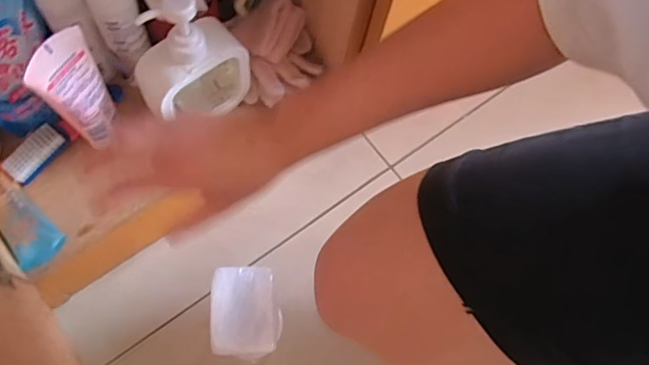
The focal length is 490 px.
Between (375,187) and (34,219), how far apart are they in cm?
44.1

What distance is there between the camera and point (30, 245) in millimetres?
498

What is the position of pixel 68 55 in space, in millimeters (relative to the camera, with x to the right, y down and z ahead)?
(-230, -114, 429)

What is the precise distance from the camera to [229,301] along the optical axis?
17.22 inches

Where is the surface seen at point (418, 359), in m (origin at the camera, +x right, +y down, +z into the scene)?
(0.081, 0.154, 0.429)

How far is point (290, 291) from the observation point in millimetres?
670

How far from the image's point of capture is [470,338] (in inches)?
15.70

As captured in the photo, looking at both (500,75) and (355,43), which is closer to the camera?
(500,75)

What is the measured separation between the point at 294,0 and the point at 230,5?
3.01 inches

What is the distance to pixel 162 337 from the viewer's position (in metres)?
0.643

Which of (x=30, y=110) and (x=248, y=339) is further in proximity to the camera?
(x=30, y=110)

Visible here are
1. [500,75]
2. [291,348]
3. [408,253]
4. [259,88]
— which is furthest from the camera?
[291,348]

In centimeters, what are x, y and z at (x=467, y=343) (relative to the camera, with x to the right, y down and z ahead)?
(11.5, 13.0, 40.2)

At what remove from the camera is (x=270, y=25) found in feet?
1.889

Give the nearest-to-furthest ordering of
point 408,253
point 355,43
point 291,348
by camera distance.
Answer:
1. point 408,253
2. point 355,43
3. point 291,348

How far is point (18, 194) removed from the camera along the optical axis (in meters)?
0.508

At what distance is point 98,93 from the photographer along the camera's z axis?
47.7 centimetres

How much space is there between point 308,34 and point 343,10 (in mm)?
85

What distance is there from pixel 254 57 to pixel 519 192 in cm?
33.5

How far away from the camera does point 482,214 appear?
0.411 metres

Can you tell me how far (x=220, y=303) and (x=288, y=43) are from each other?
316mm

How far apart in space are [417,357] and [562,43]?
0.879 feet

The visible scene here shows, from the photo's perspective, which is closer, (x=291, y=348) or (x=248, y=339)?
(x=248, y=339)
